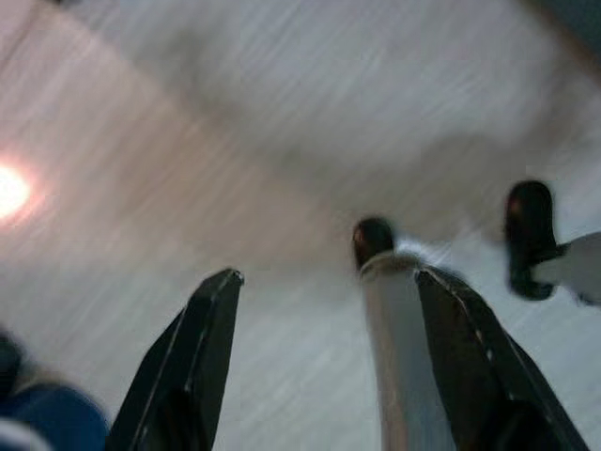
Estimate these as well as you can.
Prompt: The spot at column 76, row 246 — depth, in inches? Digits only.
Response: 23.6

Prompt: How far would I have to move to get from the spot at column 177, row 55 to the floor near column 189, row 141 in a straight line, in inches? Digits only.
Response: 4.9

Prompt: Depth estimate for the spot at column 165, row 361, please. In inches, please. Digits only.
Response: 2.9

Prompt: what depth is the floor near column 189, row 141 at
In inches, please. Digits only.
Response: 22.6

